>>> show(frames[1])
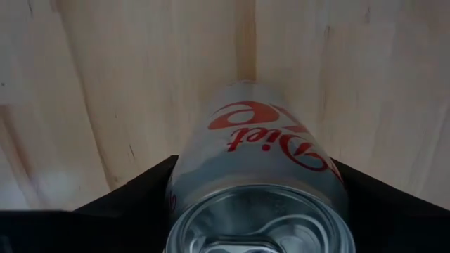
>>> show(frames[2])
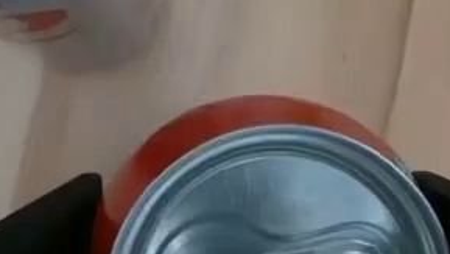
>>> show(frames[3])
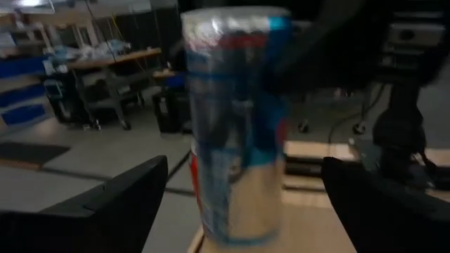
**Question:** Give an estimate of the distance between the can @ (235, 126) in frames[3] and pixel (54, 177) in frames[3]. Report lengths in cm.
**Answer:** 289.4

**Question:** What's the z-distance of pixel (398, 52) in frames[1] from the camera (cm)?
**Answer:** 15.2

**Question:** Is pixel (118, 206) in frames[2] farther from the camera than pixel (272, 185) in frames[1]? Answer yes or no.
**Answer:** Yes

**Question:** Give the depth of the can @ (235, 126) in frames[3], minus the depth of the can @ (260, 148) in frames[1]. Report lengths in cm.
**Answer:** 3.7

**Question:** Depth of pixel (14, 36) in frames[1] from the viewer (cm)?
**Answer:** 16.7

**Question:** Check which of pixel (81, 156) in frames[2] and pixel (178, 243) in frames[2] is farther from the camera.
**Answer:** pixel (81, 156) in frames[2]

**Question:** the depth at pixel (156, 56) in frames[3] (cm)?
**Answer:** 379.2

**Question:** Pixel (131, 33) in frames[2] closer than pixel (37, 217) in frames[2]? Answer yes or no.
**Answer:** No

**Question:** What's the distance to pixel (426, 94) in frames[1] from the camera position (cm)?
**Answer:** 16.1

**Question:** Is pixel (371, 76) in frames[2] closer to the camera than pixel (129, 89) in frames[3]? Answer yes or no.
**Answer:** Yes

